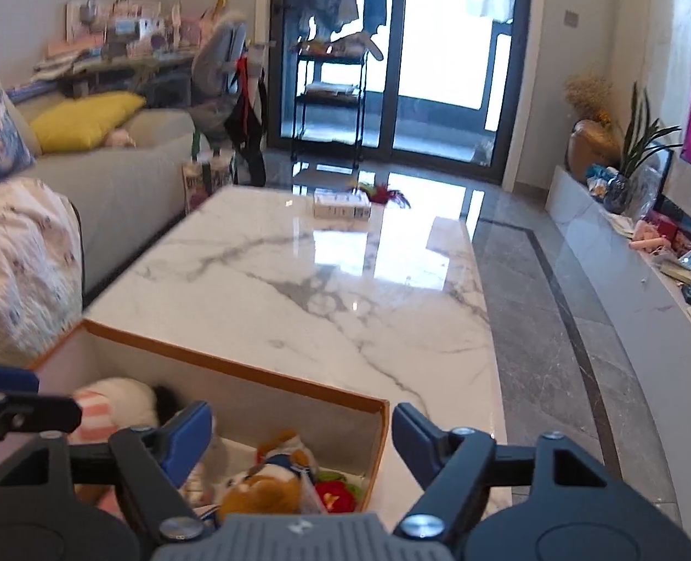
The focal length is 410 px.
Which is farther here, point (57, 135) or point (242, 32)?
point (242, 32)

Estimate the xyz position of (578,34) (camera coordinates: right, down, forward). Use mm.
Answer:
(1483, -1551, 1913)

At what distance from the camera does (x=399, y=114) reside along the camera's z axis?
2.77 m

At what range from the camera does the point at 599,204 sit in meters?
1.70

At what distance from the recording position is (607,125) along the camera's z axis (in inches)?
73.03

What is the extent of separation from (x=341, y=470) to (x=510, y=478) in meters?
0.32

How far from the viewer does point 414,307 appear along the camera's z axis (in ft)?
2.07

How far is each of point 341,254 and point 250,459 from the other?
1.485 feet

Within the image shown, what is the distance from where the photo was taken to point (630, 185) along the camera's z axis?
5.175ft

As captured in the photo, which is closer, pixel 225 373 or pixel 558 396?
pixel 225 373

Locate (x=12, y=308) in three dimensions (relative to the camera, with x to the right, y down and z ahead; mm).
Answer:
(-701, 46, 658)

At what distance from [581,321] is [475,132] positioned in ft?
5.90

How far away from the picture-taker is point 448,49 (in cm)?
243.0

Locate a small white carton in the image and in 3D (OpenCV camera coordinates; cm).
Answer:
(342, 204), at (-0.5, -16.2, 86.7)

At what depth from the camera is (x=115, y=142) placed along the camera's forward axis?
1334 millimetres

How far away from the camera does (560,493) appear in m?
0.06

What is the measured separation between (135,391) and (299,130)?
2.73 meters

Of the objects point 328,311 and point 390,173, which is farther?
point 390,173
